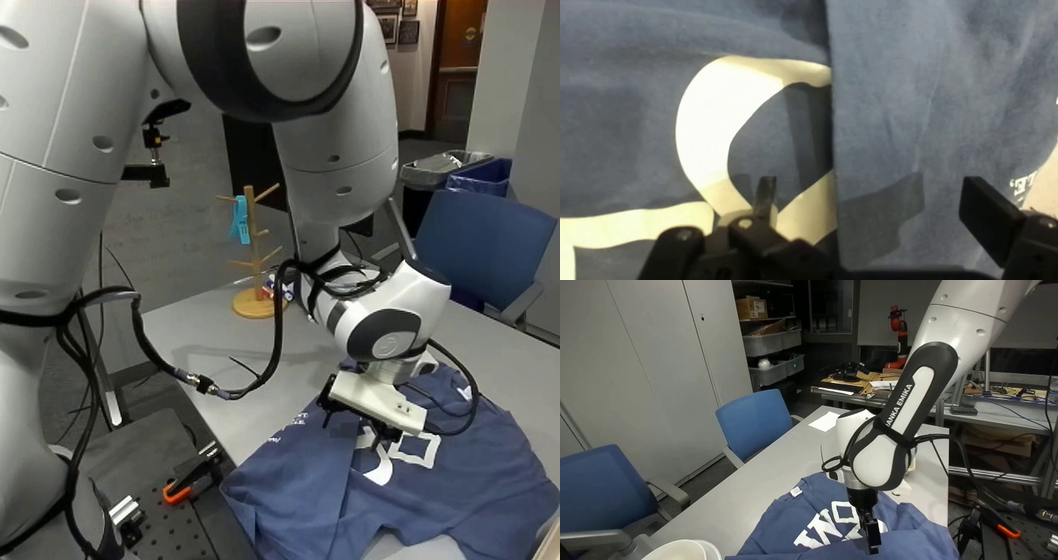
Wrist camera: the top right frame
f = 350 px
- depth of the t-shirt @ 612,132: 5.4 inches
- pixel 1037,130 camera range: 7.9 inches
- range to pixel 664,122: 5.6 inches
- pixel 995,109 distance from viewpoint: 7.7 inches
